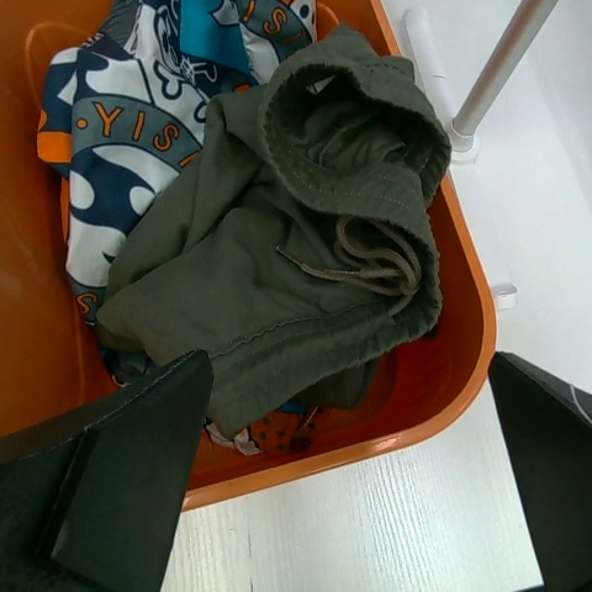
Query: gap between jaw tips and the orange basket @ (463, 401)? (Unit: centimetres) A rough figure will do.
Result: Approx. 13 cm
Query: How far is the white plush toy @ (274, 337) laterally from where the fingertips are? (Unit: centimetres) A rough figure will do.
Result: I'd need a view that shows the white plush toy, and this one doesn't.
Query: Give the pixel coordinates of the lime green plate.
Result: I can't see the lime green plate here.
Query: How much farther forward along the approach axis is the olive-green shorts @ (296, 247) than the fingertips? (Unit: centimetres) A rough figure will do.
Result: Approx. 15 cm
